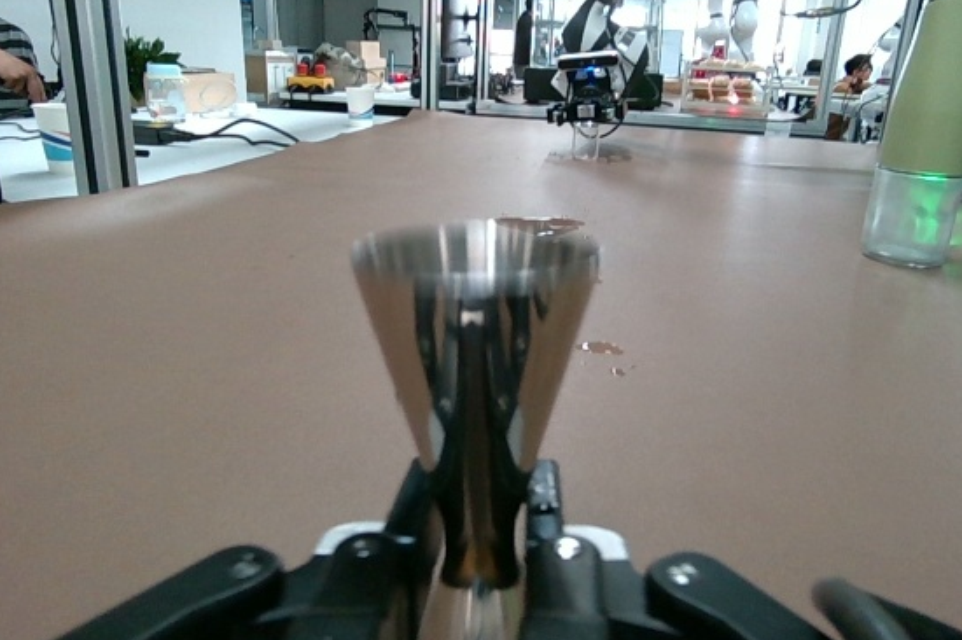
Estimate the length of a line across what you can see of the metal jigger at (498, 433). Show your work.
True size ≈ 7.3 cm
Endpoints: (470, 223), (519, 582)
Apparent size = √((519 - 470)² + (582 - 223)²) = 362 px
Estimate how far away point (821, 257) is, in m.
0.629
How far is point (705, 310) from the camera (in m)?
0.478
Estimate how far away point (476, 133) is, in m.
1.429
